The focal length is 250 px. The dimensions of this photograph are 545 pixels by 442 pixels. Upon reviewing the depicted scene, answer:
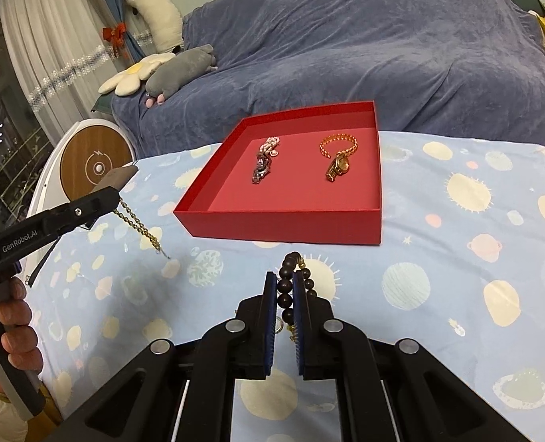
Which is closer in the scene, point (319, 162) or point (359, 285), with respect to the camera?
point (359, 285)

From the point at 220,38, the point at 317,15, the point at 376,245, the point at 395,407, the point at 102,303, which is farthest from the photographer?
the point at 220,38

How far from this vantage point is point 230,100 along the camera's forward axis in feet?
2.79

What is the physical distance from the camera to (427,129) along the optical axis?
62.0 cm

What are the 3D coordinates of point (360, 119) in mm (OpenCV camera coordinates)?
(142, -165, 357)

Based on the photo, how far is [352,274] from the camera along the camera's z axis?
217 mm

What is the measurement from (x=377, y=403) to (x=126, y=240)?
427 millimetres

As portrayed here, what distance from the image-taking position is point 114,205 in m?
0.16

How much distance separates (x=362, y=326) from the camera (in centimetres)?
18.1

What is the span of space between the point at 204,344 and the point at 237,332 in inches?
0.48

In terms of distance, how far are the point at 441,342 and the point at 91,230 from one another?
62.7 centimetres

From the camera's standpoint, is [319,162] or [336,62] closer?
[319,162]

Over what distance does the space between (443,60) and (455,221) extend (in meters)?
0.72

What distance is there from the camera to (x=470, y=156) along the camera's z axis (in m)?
0.26

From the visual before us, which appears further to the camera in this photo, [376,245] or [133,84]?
[133,84]

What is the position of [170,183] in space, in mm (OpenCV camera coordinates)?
(-199, -73, 448)

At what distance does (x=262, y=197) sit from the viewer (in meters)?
0.33

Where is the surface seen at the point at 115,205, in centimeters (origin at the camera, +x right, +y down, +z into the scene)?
(-12.2, -1.2, 16.2)

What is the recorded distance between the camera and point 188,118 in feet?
3.15

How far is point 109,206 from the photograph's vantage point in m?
0.16

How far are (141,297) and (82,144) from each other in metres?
1.07

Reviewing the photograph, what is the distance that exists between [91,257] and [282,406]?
42.6 cm

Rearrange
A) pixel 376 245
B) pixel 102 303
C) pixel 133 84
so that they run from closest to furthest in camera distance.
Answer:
pixel 376 245 → pixel 102 303 → pixel 133 84
